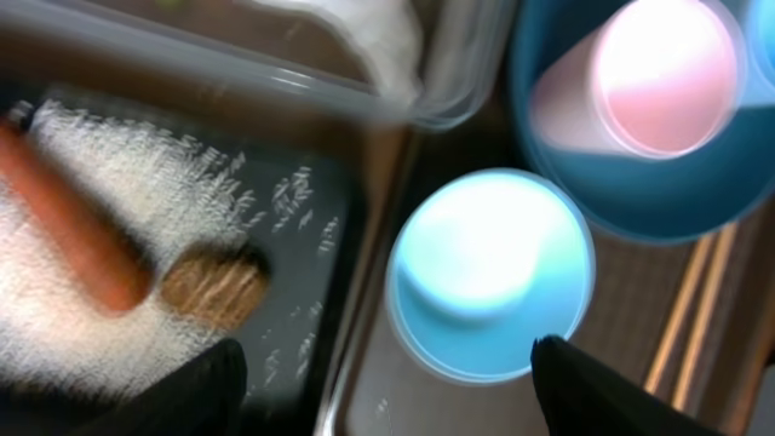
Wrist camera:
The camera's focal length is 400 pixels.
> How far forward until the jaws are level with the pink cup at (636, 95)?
134 millimeters
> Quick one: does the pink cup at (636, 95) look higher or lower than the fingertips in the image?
higher
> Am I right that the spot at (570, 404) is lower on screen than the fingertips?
yes
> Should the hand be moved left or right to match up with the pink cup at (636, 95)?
right
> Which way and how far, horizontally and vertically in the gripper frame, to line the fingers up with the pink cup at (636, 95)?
right 125 millimeters, then up 42 millimeters
